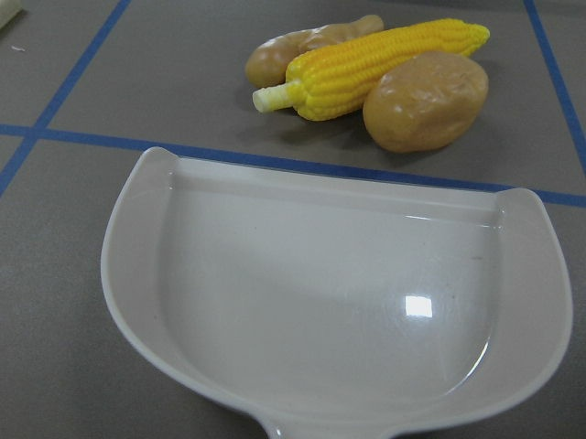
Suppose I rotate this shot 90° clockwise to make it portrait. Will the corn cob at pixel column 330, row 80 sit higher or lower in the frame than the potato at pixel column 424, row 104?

Higher.

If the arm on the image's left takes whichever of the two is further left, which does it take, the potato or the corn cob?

The corn cob.

